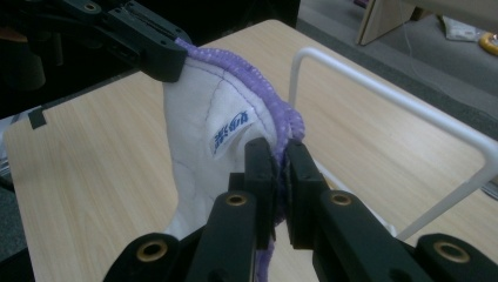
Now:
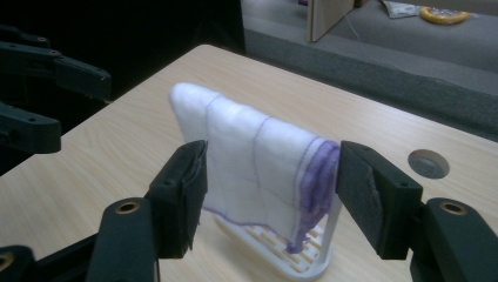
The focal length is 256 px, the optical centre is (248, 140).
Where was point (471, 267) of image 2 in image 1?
on the gripper
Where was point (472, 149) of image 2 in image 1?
out of view
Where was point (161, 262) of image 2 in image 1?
hidden
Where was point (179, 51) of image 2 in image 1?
[228, 22]
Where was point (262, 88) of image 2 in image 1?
[331, 75]
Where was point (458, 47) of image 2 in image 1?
out of view
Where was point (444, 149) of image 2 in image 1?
out of view
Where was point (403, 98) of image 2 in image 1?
hidden
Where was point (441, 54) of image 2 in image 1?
[492, 87]
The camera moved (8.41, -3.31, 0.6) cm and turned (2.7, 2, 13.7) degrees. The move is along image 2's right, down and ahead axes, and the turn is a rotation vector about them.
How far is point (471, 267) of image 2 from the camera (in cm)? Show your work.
Match in image 1: it moves with the camera, so can't triangulate
Depth ≈ 4.8 cm
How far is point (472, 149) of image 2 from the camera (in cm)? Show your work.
Match in image 1: out of view, so can't triangulate
Depth ≈ 34.8 cm
